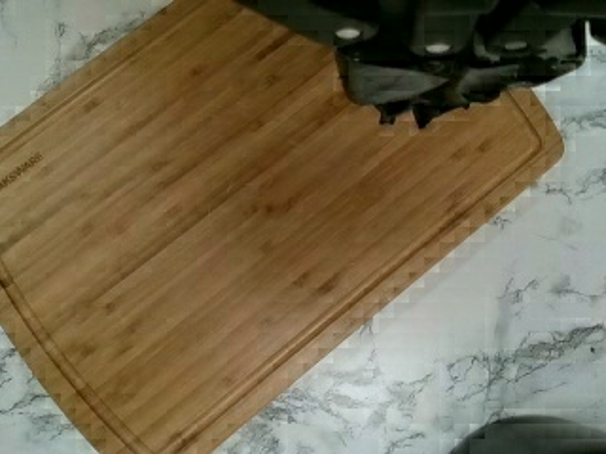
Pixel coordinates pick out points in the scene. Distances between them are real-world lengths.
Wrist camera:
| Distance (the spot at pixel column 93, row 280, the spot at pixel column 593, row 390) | 372 mm. |
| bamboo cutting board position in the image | column 254, row 235 |
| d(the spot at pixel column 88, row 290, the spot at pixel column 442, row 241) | 264 mm. |
